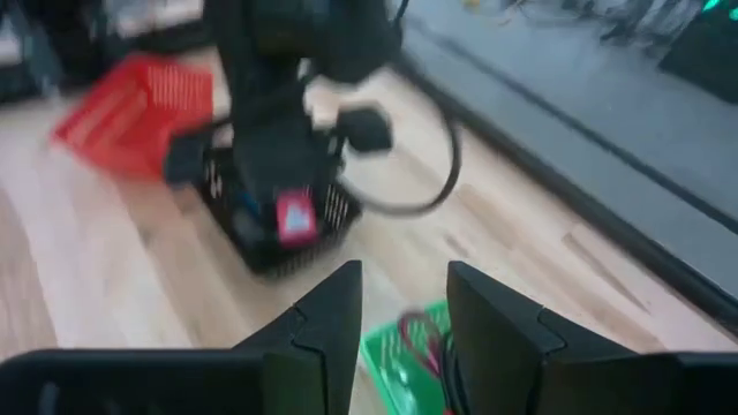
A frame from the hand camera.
- I'm trying to figure out the layout here. Is the green basket near [408, 386] on the left or the right of the black basket near [272, 261] in the photo?
- Right
- Compared with the black basket near [272, 261], is the green basket near [408, 386] down or up in the picture?
- Down
- Would a 500 mm advance of the gripper leave its fingertips short of the spot where they're even with the black basket near [272, 261]? Write 1 for yes and 0 for no.
- 0
